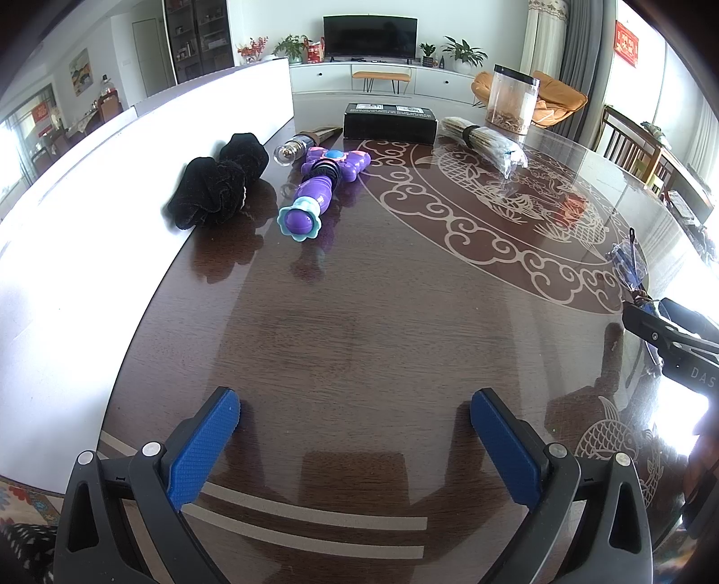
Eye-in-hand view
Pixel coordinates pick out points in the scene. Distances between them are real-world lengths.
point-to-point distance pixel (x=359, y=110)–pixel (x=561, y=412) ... 0.319 meters
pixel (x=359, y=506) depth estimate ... 0.089 meters
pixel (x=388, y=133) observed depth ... 0.256 meters
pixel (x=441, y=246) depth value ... 0.166 meters
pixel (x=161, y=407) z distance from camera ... 0.109 meters
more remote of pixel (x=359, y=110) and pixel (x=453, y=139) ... pixel (x=453, y=139)
